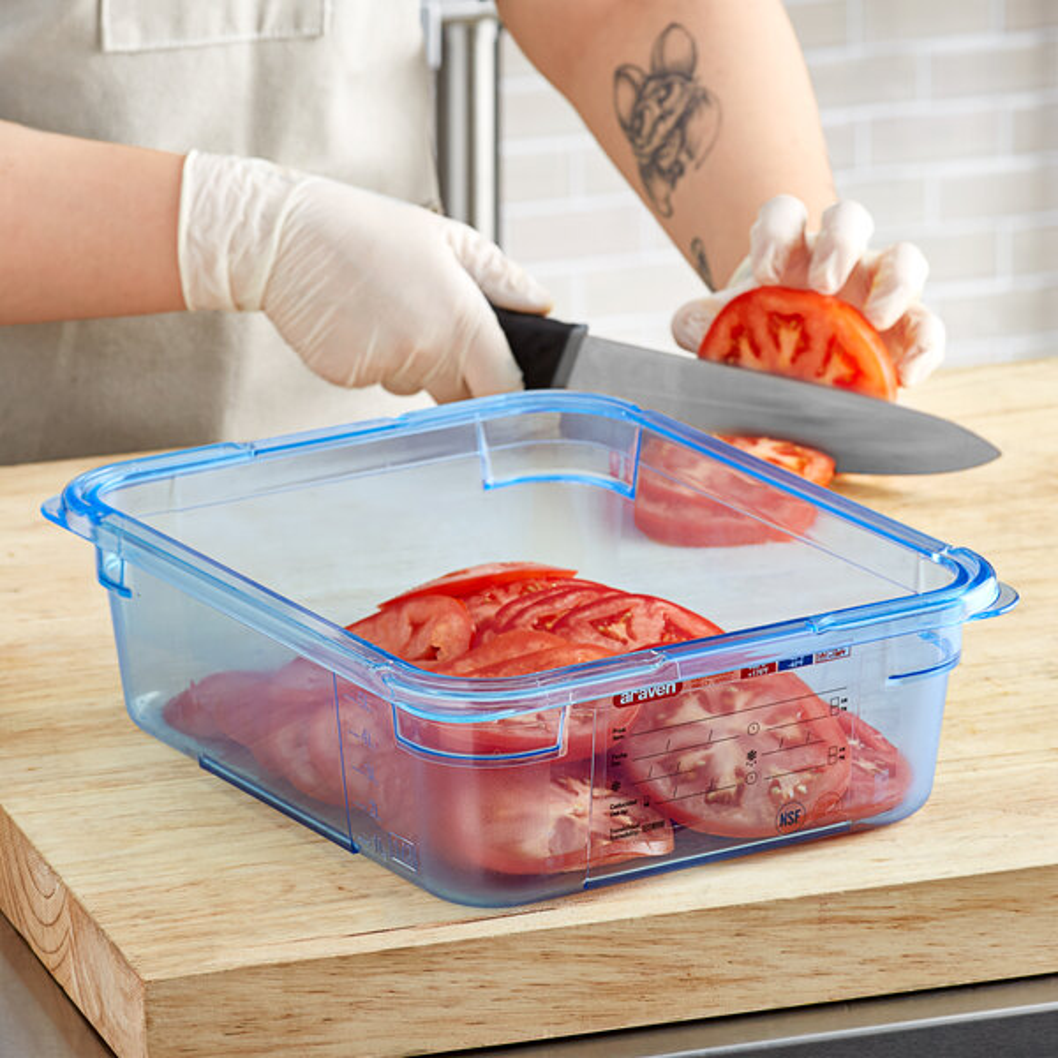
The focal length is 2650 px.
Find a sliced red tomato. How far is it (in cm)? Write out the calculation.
Location: (538, 820)
Opposite edges: (427, 810), (670, 833)
Apparent size = √((670 - 427)² + (833 - 810)²) = 244 px
Real size ≈ 8.6 cm
Distance = focal length × real size / apparent size = 2650 × 8.6 / 244 = 93.4 cm
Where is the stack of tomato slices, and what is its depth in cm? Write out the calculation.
Location: (545, 753)
Opposite edges: (170, 700), (905, 764)
Apparent size = √((905 - 170)² + (764 - 700)²) = 738 px
Real size ≈ 26.5 cm
Distance = focal length × real size / apparent size = 2650 × 26.5 / 738 = 95.2 cm
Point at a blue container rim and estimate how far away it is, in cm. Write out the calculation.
Location: (535, 686)
Opposite edges: (41, 510), (1014, 595)
Apparent size = √((1014 - 41)² + (595 - 510)²) = 977 px
Real size ≈ 36.2 cm
Distance = focal length × real size / apparent size = 2650 × 36.2 / 977 = 98.2 cm
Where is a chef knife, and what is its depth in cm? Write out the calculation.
Location: (743, 401)
Opposite edges: (506, 337), (993, 457)
Apparent size = √((993 - 506)² + (457 - 337)²) = 502 px
Real size ≈ 25.9 cm
Distance = focal length × real size / apparent size = 2650 × 25.9 / 502 = 136.7 cm
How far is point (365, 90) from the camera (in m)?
1.704
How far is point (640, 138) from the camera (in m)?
1.706
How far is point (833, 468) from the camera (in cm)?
136.4
